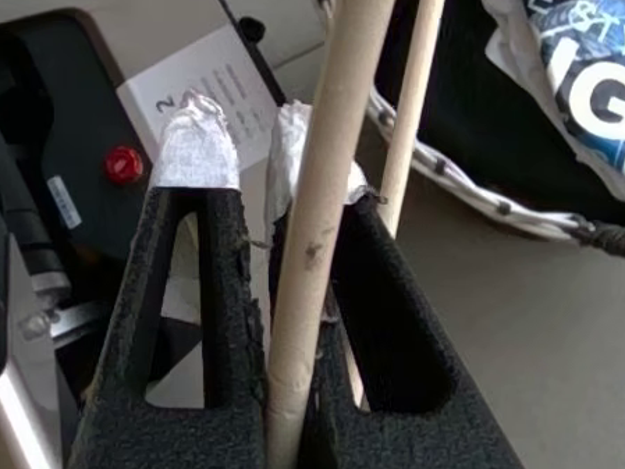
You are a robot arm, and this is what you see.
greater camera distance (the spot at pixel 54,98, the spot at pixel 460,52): the spot at pixel 54,98
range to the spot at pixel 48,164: 66.5 cm
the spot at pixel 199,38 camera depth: 65.2 cm
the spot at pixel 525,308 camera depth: 89.0 cm
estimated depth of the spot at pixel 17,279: 42.5 cm
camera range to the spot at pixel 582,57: 53.9 cm
